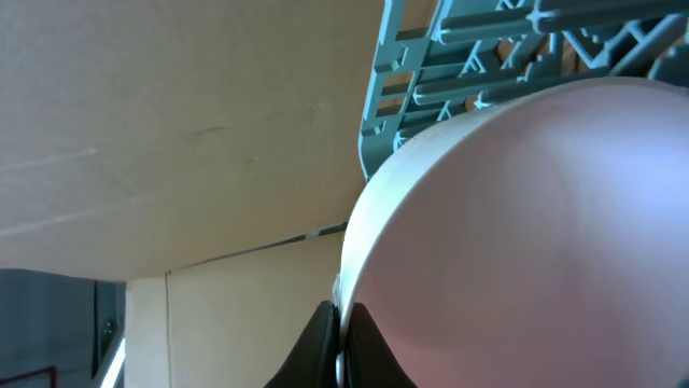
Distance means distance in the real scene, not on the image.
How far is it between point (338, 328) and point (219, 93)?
404mm

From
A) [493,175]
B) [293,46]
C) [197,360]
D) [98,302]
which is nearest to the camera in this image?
[493,175]

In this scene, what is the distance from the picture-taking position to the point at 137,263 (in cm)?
100.6

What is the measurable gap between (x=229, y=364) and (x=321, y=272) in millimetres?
434

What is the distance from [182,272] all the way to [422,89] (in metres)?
1.220

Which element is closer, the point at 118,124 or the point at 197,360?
the point at 118,124

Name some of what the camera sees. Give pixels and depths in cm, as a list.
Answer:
- cardboard wall [163, 129]: 47.1 cm

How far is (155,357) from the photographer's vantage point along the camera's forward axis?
114.8cm

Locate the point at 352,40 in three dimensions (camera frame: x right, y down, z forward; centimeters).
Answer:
(1.3, -17.4, 40.0)

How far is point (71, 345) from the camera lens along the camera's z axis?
305.5cm

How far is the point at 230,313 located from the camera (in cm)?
121.5

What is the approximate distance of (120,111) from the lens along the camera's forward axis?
0.419 meters

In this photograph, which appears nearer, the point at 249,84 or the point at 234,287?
the point at 249,84

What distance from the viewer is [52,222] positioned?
2.104 ft

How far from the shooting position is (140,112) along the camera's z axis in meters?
0.429

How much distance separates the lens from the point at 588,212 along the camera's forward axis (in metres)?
0.131

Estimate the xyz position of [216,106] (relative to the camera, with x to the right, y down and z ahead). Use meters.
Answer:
(-0.160, -0.111, 0.448)

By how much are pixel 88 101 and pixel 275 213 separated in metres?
0.547
